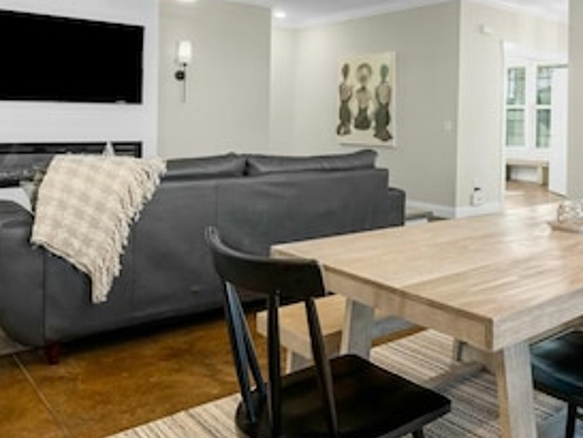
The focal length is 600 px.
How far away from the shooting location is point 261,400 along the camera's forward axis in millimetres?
1577

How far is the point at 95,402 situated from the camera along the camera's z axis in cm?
277

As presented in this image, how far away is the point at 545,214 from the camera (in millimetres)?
2408

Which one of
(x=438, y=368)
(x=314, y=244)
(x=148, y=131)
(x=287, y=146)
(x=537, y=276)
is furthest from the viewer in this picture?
(x=287, y=146)

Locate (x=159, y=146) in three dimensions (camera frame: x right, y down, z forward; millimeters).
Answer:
(-1376, -844, 7093)

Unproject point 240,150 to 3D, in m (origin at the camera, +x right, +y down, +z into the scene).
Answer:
(-0.57, -0.87, 7.69)

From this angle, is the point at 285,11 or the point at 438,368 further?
the point at 285,11

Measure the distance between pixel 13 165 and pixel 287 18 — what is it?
4.03 m

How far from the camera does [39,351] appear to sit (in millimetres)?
3395

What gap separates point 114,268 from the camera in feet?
10.4

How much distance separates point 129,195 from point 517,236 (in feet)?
6.22

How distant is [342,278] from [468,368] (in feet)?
4.03

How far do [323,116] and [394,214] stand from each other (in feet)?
15.2

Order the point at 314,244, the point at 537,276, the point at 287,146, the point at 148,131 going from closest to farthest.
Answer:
the point at 537,276, the point at 314,244, the point at 148,131, the point at 287,146

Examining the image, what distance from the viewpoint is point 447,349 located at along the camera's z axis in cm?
300

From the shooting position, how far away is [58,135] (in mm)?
6463

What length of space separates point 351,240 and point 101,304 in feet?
5.32

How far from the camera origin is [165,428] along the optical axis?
250cm

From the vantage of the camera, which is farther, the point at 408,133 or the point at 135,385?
the point at 408,133

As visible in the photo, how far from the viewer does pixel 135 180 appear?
3.12 metres

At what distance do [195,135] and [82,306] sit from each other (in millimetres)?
4392

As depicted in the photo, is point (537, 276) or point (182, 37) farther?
point (182, 37)

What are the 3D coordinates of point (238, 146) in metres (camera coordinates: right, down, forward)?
(-0.59, -0.92, 7.68)
